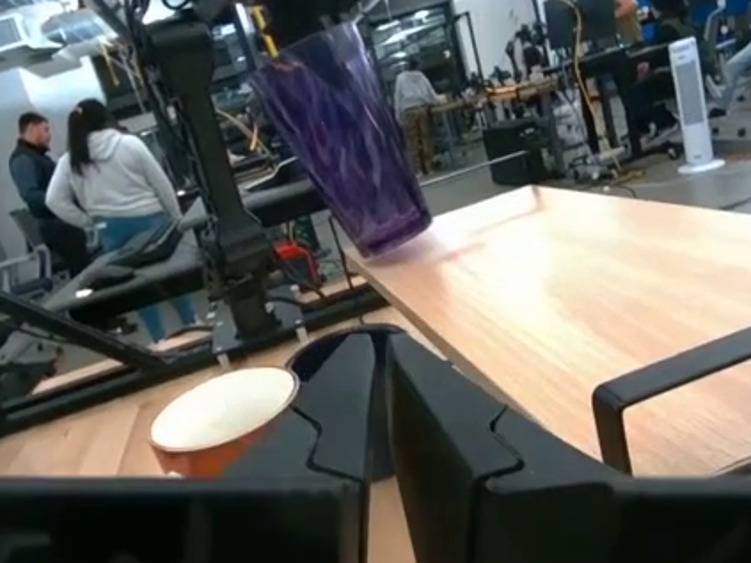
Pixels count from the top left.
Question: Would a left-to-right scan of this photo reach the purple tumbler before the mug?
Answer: no

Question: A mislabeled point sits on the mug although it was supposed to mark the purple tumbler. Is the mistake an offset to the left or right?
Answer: left

